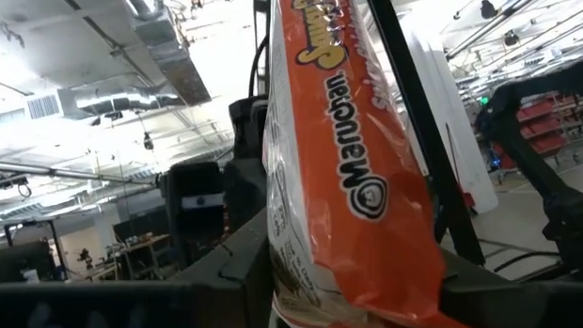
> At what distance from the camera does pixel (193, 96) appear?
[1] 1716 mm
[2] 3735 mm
2
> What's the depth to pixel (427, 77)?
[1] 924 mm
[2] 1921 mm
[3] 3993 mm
3
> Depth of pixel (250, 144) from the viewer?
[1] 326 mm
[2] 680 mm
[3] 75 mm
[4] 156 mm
1
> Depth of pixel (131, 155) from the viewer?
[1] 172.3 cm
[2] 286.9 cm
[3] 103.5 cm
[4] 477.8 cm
4
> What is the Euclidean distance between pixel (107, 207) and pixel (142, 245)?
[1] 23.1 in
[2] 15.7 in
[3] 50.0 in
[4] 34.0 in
4
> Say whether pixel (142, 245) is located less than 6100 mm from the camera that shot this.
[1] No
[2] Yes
2
